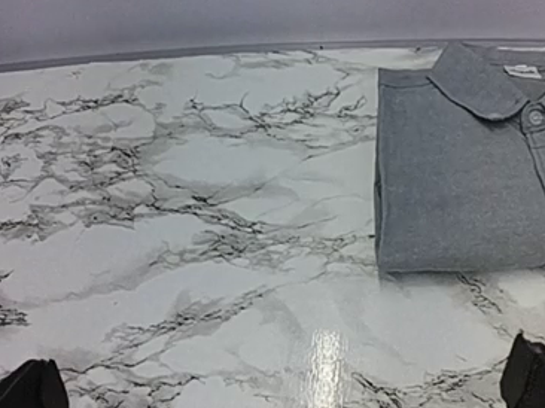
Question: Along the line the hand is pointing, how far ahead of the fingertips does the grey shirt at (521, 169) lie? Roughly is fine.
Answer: Roughly 10 inches.

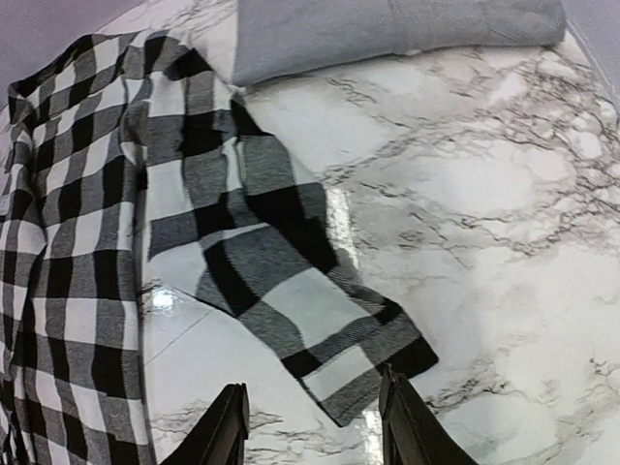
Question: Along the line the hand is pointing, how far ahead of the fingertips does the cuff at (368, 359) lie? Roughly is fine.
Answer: Roughly 2 inches.

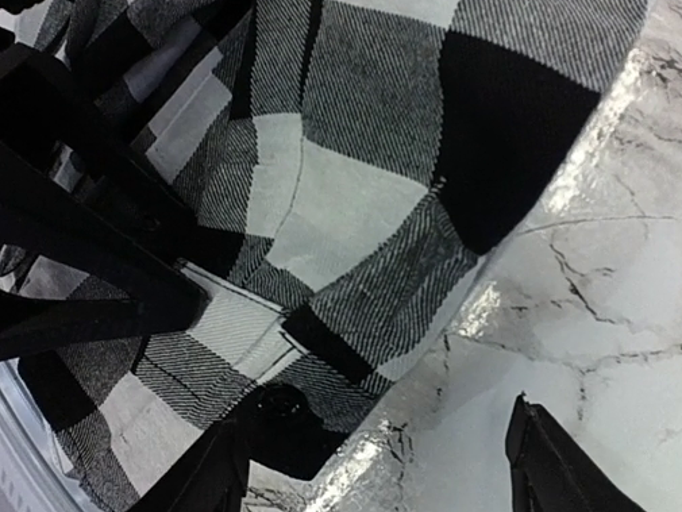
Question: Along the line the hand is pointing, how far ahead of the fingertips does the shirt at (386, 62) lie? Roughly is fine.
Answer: Roughly 2 inches.

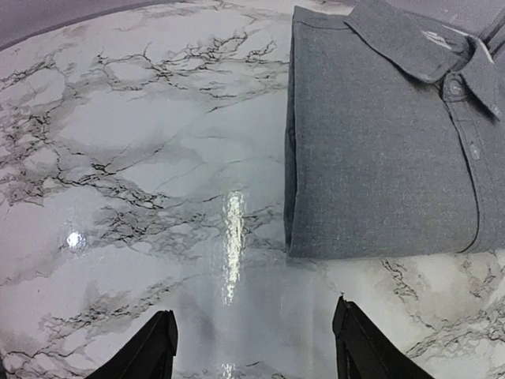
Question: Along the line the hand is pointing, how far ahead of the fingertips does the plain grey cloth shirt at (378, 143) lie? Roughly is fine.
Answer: Roughly 4 inches.

